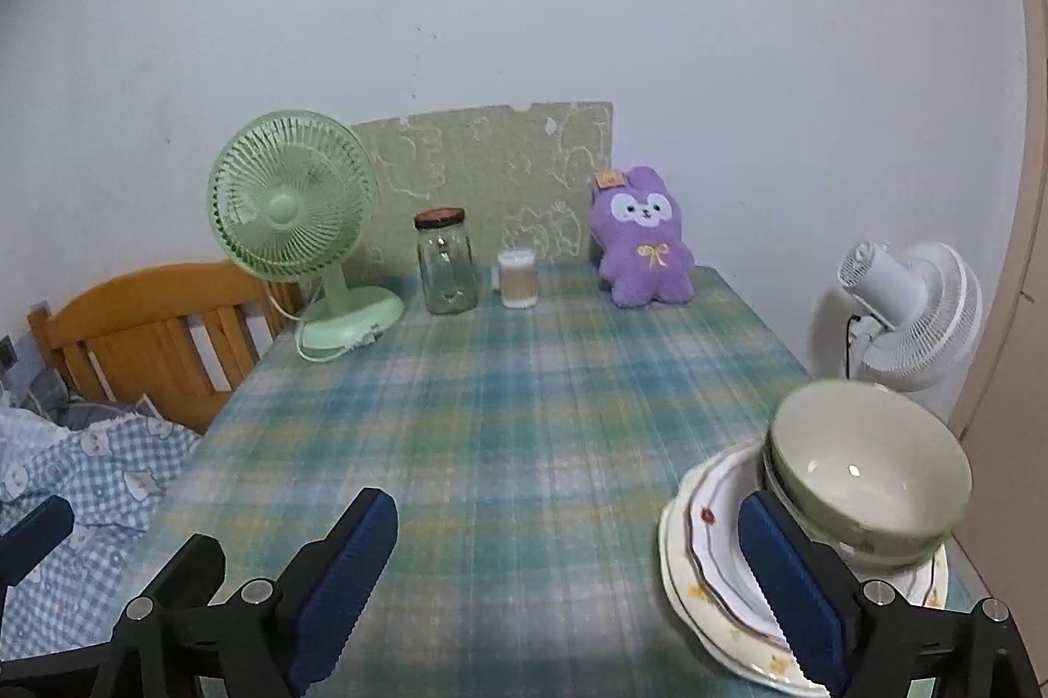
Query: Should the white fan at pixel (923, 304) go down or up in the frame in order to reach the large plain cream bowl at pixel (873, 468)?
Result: Down.
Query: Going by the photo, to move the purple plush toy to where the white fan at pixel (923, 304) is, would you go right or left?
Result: Right.
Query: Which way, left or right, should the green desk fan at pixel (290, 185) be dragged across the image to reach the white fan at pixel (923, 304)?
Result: Right.
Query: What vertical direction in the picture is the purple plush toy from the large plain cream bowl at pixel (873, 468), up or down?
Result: Up.
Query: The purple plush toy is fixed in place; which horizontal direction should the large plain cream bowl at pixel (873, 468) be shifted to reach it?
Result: Left.
